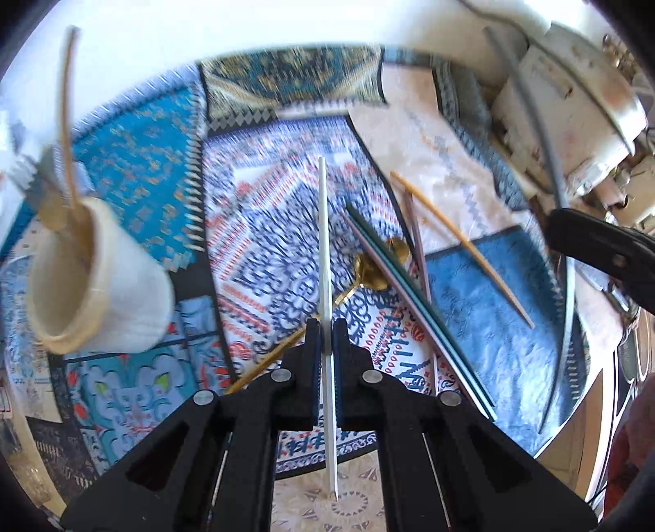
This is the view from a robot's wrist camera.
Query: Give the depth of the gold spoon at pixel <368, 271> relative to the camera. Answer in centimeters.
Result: approximately 19.8 cm
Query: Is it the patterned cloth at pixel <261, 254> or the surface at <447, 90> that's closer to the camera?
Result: the patterned cloth at pixel <261, 254>
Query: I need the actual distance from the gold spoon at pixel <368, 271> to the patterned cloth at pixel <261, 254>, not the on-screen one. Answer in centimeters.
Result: approximately 8.5 cm
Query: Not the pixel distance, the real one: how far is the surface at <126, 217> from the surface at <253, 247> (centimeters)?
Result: approximately 14.0 cm
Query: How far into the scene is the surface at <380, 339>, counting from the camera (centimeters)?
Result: approximately 18.2 cm
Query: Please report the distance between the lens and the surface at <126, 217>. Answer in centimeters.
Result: approximately 18.3 cm
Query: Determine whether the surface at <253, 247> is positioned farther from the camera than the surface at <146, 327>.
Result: yes
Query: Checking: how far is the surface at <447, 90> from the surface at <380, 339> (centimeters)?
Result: approximately 35.5 cm
